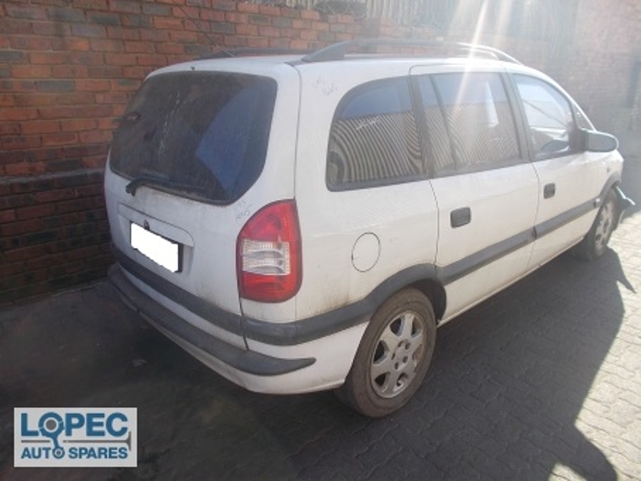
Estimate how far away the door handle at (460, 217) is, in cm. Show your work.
Edge pixels: (450, 217), (471, 217)
Actual span ≈ 10.2 cm
Span in the image = 471 − 450 = 21 px
Focal length ≈ 480 px
Depth = focal length × actual span ÷ span in the image = 480 × 10.2 ÷ 21 = 233.1 cm
